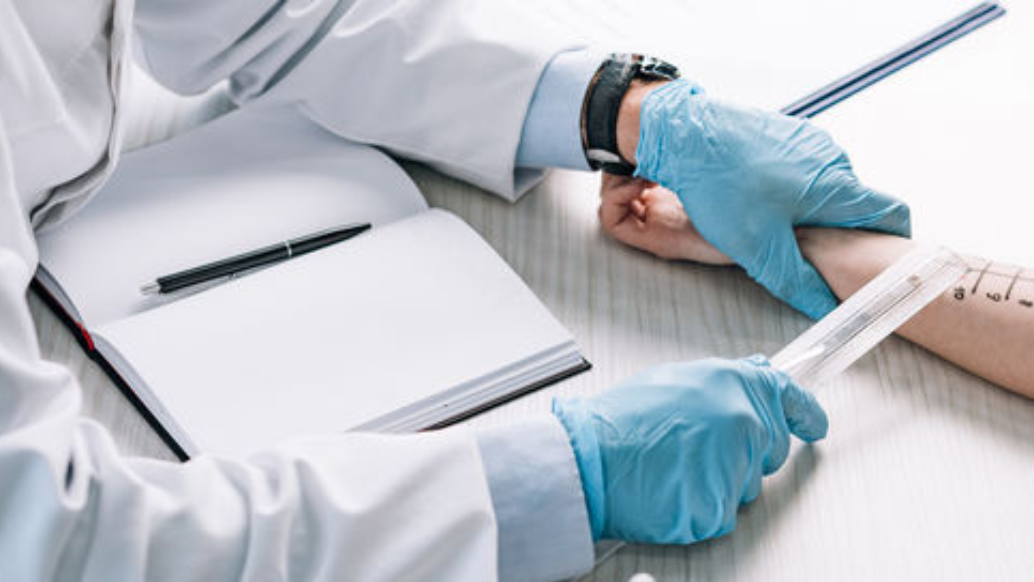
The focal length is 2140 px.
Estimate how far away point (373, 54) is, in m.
1.257
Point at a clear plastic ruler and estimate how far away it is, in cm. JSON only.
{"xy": [853, 332], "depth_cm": 117.0}
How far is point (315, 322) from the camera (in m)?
1.125
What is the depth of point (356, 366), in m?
1.107
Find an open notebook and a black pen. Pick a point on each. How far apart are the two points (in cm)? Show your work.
Open notebook: at (302, 309), depth ≈ 113.1 cm
Black pen: at (251, 259), depth ≈ 115.7 cm
Difference in the image plane ≈ 4.4 cm
Depth difference = 115.7 - 113.1 = 2.6 cm
Total distance = sqrt(difference in the image plane^2 + depth difference^2) = sqrt(4.4^2 + 2.6^2) = 5.1 cm
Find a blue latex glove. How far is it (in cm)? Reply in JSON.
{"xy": [683, 446], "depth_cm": 104.8}
